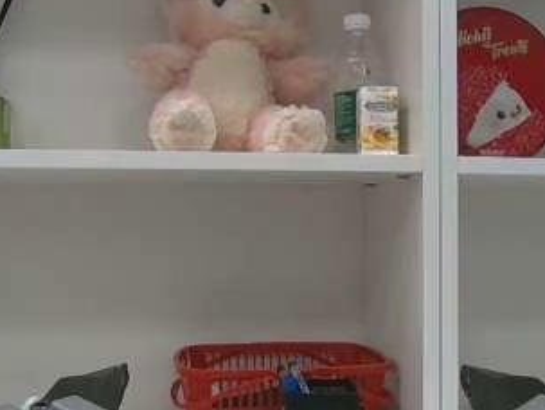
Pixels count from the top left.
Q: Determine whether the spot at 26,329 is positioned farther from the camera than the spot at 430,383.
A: yep
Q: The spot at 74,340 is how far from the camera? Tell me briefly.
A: Depth: 89 centimetres.
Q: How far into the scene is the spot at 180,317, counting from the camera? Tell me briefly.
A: 91 centimetres from the camera.
